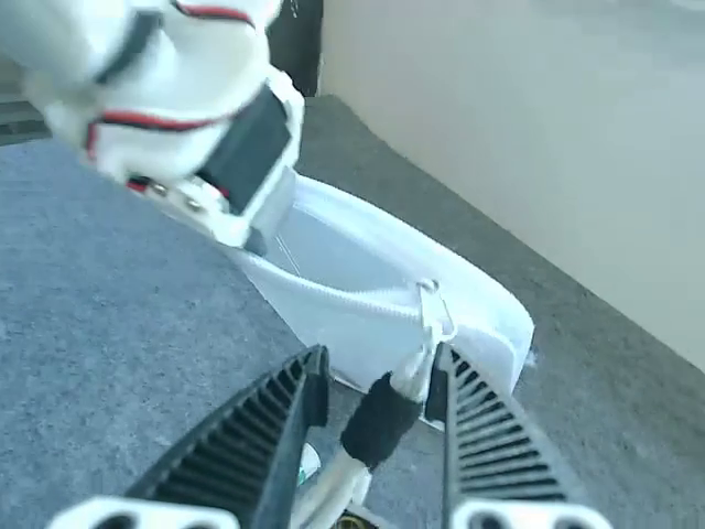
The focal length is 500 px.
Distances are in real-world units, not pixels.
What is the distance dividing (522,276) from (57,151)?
1.601 ft

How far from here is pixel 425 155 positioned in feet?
2.04

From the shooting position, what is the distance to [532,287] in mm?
484

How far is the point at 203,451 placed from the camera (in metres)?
0.09

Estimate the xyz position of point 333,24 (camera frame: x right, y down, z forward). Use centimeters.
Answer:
(-4.6, -33.4, 69.3)

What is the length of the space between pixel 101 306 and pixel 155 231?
3.72 inches

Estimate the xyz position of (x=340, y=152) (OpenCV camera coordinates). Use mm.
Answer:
(-32, -140, 617)

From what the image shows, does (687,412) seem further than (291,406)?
Yes

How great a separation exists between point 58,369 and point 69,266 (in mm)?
102

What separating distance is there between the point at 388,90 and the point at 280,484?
61.4cm

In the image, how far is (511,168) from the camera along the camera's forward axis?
1.750ft

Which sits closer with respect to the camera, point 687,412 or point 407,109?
point 687,412

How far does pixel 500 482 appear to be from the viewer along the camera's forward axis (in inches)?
3.23

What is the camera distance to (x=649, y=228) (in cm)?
44.6

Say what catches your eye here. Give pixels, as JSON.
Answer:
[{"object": "pouch", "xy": [375, 277]}, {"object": "pen", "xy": [380, 423]}]

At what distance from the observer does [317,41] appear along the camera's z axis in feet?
2.40

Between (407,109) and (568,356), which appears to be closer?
(568,356)

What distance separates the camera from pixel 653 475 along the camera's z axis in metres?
0.35
